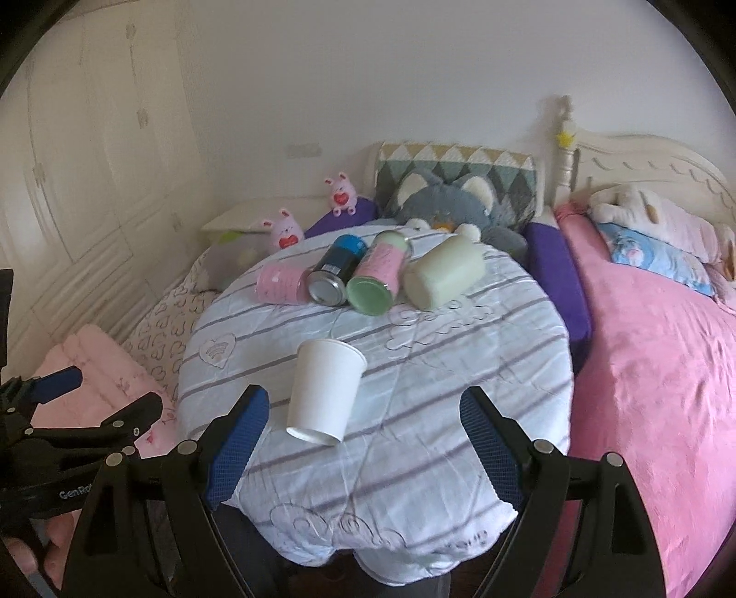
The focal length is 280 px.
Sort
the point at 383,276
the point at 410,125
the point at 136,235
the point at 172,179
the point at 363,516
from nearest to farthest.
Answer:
the point at 363,516 → the point at 383,276 → the point at 410,125 → the point at 136,235 → the point at 172,179

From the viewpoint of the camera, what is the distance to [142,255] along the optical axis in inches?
56.26

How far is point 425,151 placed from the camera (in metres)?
1.007

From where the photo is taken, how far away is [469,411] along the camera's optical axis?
0.102 m

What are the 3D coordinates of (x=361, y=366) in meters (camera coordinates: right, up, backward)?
(-0.001, -0.049, -0.275)

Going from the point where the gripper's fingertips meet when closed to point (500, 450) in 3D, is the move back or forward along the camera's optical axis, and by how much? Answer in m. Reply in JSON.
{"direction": "back", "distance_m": 0.055}

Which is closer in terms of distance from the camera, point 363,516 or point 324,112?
point 363,516

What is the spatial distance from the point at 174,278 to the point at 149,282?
21.5cm

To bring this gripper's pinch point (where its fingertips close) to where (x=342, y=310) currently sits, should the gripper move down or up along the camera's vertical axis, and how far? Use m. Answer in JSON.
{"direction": "up", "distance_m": 0.044}

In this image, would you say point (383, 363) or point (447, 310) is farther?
point (447, 310)

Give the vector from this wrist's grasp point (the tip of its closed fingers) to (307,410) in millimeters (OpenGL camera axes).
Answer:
(-49, -45, -104)

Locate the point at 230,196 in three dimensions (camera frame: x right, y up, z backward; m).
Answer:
(-0.959, 0.867, -1.772)

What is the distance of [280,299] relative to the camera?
39.8 cm

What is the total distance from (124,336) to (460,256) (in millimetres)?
2004

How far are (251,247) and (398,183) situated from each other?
2.300ft

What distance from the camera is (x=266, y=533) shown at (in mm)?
222

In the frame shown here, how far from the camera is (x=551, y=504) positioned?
47 millimetres

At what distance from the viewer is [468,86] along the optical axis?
0.824m

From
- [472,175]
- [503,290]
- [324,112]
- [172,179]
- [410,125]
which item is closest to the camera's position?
[503,290]

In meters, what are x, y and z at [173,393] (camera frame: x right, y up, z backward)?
(-0.673, -0.278, -0.824)

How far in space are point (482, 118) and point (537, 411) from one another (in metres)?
1.177

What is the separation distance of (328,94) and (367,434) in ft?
4.785

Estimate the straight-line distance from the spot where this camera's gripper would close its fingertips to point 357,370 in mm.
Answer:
141

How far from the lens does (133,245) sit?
1342 millimetres

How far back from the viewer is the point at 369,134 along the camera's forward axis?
3.790ft

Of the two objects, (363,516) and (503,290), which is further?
(503,290)

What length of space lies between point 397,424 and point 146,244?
1.963 meters
